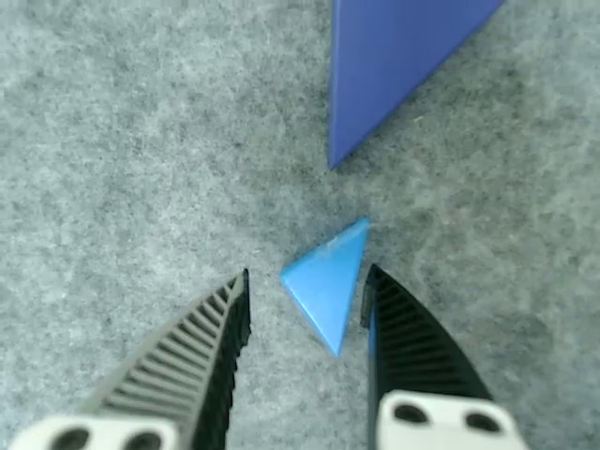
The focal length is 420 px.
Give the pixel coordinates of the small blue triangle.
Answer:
[328, 282]

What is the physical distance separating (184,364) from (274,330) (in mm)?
64

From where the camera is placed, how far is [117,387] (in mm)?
83

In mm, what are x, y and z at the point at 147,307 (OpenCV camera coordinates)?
(-53, 28, 148)

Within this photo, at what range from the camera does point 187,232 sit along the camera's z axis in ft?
0.467

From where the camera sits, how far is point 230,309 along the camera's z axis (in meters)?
0.108

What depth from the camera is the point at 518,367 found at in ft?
0.502

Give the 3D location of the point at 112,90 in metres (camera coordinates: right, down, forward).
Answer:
(-0.058, -0.043, 0.134)

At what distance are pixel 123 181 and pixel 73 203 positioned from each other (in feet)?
0.060

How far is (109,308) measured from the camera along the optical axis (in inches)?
5.83

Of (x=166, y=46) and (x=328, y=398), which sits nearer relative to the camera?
(x=166, y=46)

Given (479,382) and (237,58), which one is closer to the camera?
(479,382)

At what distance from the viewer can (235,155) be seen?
5.41 inches

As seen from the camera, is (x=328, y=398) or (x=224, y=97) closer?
(x=224, y=97)

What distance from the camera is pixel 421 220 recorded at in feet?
0.464

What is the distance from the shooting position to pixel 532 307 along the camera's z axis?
148 mm

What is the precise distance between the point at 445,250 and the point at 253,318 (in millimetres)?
70
